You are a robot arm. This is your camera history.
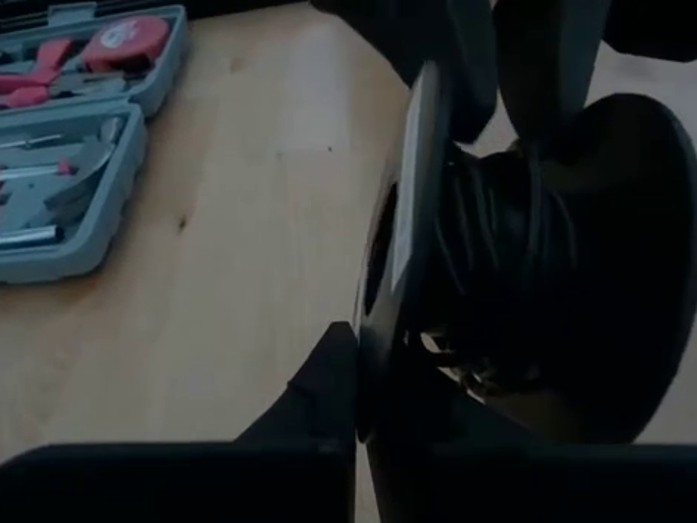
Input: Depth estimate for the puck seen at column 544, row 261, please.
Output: I'd say 9.3 centimetres.
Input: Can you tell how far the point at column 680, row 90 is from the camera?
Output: Estimated at 26.5 centimetres.
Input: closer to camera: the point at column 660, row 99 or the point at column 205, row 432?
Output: Closer: the point at column 205, row 432
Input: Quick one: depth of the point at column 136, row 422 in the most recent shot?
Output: That's 18.1 centimetres.
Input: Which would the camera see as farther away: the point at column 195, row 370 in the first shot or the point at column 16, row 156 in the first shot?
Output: Looks like the point at column 16, row 156 in the first shot.
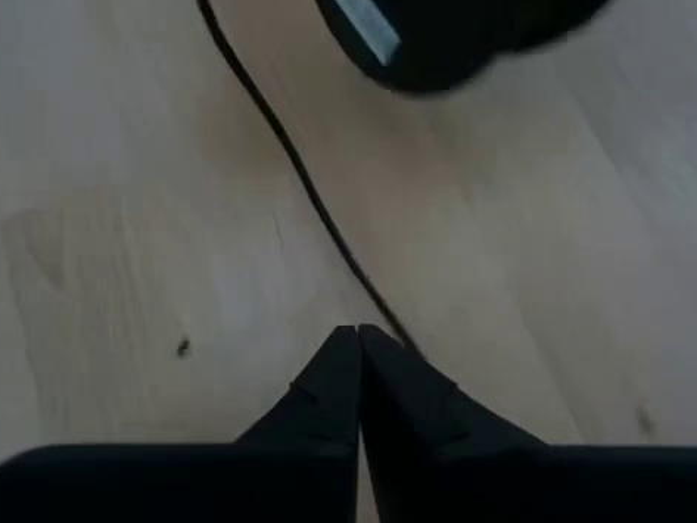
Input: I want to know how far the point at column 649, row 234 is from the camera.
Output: I'd estimate 13.6 centimetres.
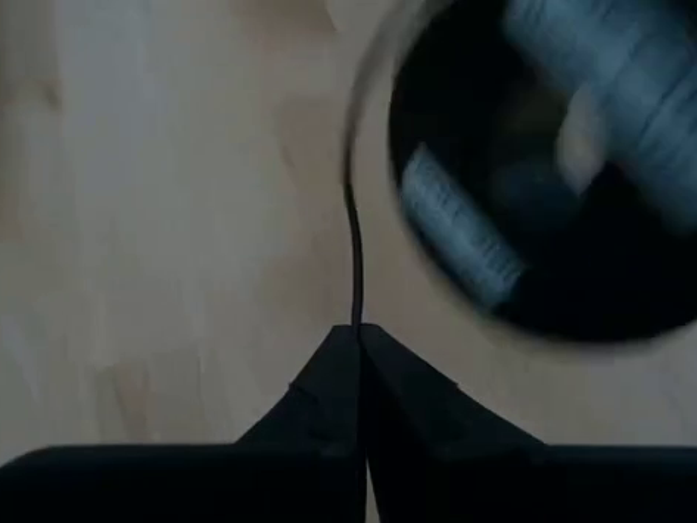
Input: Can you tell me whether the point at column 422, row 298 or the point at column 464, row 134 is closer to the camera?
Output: That would be the point at column 464, row 134.
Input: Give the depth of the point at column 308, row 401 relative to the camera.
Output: I'd estimate 6.9 centimetres.
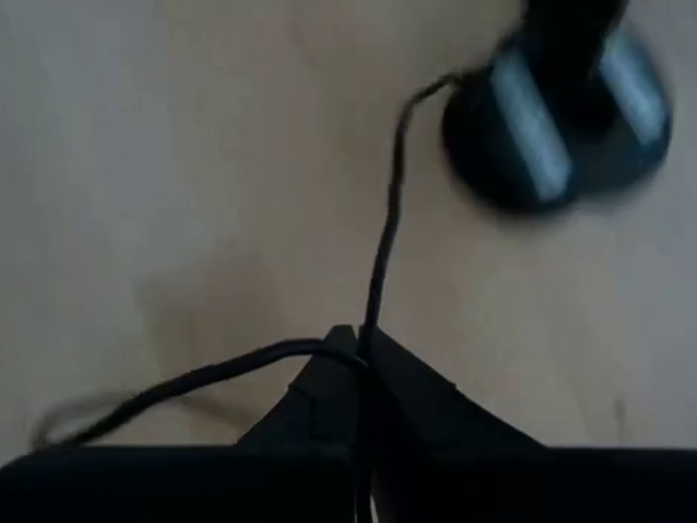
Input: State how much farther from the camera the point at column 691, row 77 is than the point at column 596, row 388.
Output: I'd say 3.2 centimetres.
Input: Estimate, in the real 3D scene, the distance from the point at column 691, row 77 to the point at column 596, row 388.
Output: Roughly 14.2 centimetres.
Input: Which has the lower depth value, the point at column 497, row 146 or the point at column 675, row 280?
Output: The point at column 497, row 146 is the nearer one.
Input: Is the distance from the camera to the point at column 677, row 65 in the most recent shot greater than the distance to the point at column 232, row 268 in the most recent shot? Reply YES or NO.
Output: YES
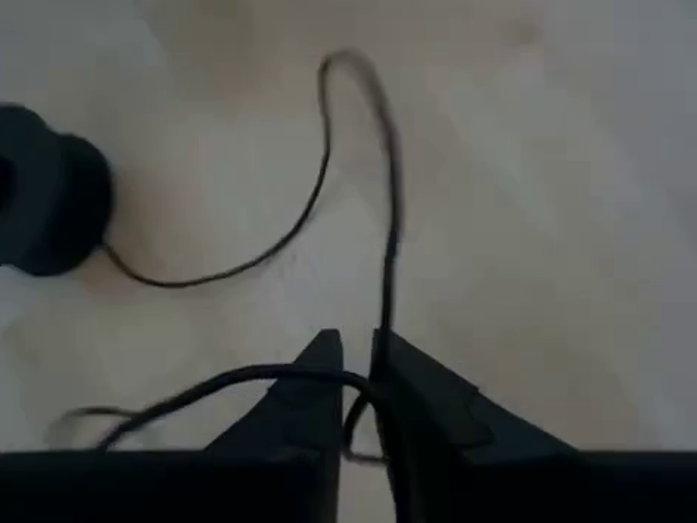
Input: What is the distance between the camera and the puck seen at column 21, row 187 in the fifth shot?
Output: Its depth is about 17.0 centimetres.
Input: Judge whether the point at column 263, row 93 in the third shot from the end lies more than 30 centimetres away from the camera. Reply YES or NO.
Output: NO
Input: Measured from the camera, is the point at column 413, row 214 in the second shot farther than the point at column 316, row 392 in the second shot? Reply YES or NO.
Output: YES
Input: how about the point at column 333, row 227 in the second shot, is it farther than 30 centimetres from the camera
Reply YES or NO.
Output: NO
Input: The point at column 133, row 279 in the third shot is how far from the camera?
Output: Approximately 17.1 centimetres.
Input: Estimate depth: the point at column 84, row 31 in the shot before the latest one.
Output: Maybe 15.8 centimetres.
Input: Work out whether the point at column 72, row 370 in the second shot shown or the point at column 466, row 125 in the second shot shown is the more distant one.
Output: The point at column 466, row 125 in the second shot shown, I'd say.
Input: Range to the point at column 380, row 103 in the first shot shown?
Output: I'd estimate 28.7 centimetres.
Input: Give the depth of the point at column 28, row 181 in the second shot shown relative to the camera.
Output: Estimated at 13.7 centimetres.
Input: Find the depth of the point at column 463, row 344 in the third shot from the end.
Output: 16.0 centimetres or so.
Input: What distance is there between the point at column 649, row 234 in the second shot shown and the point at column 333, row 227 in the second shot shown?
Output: 8.6 centimetres or so.
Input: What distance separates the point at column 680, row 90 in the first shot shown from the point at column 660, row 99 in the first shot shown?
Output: Around 1.2 centimetres, point to point.
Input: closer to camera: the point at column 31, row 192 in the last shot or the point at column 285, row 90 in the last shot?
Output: The point at column 31, row 192 in the last shot is the nearer one.
